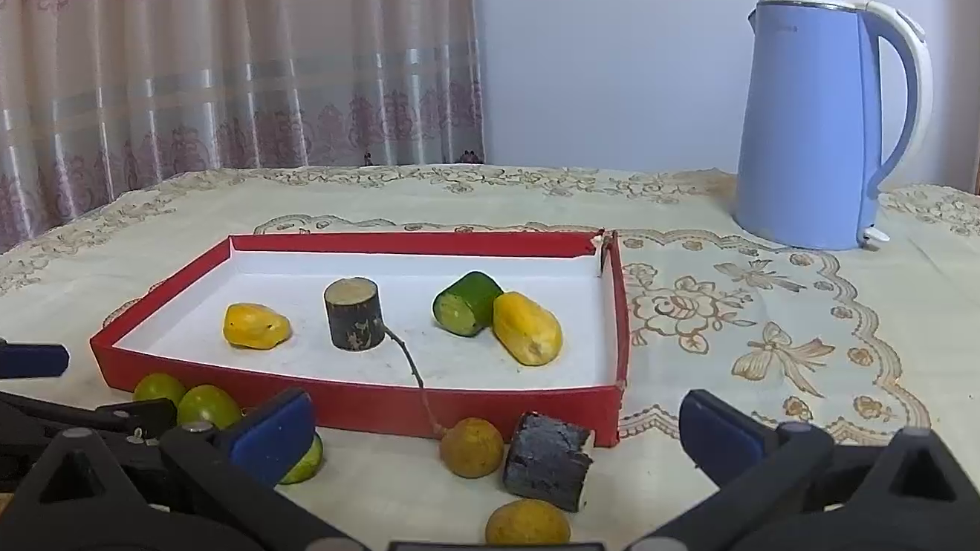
the small yellow fruit seen at (527, 328)_width: 31 millimetres
the yellow round fruit seen at (527, 520) distance from viewpoint: 177 millimetres
sensor-to-tray distance: 405 millimetres
the yellow round fruit seen at (527, 520) / the tray seen at (569, 272) distance: 246 millimetres
